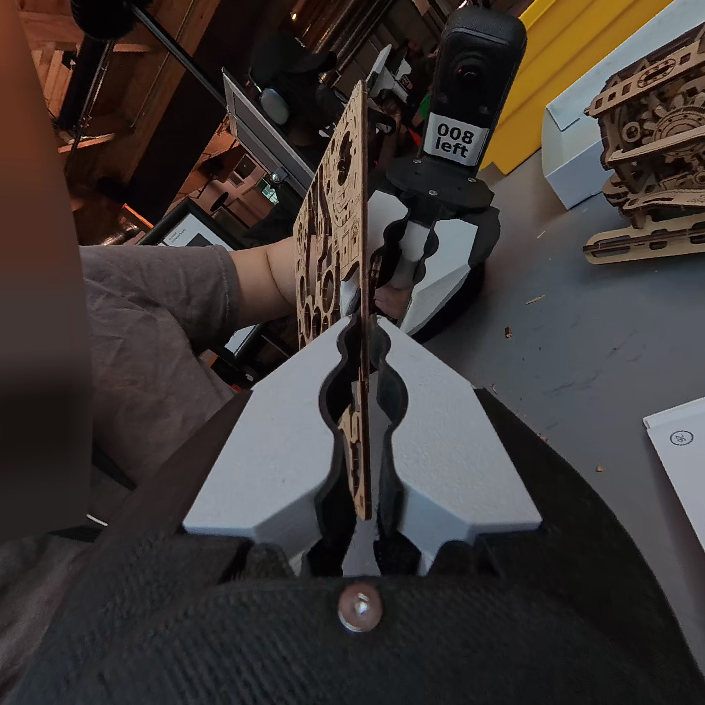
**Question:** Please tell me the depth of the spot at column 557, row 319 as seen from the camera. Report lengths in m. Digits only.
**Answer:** 0.213

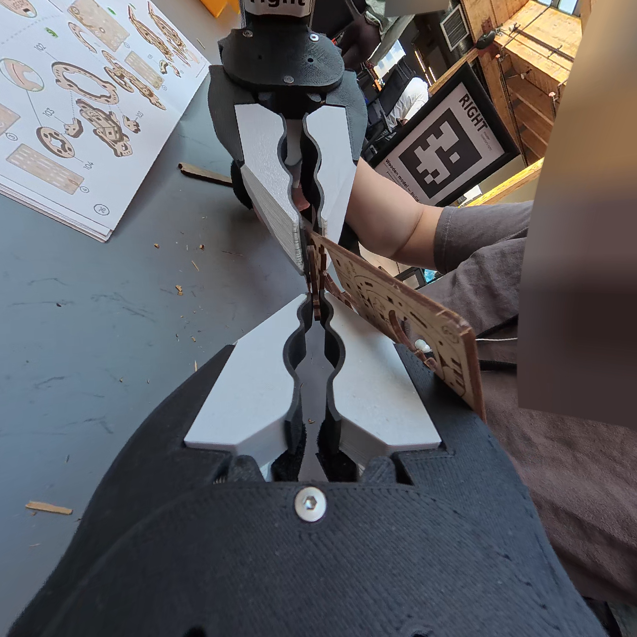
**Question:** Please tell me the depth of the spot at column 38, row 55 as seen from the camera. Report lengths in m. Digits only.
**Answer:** 0.140

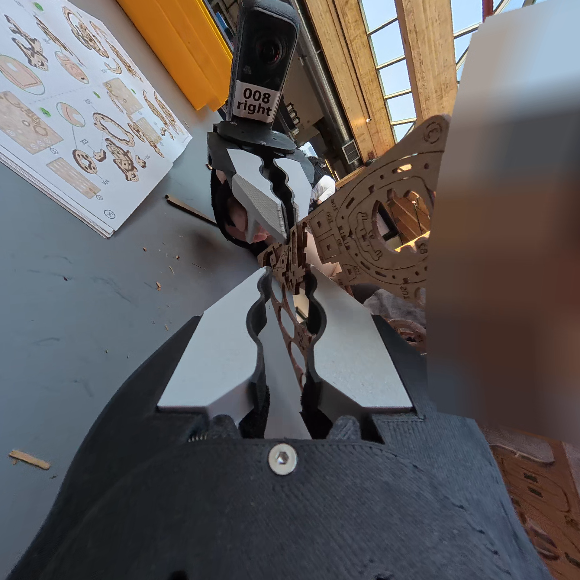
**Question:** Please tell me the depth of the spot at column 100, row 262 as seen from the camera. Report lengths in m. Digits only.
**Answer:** 0.141

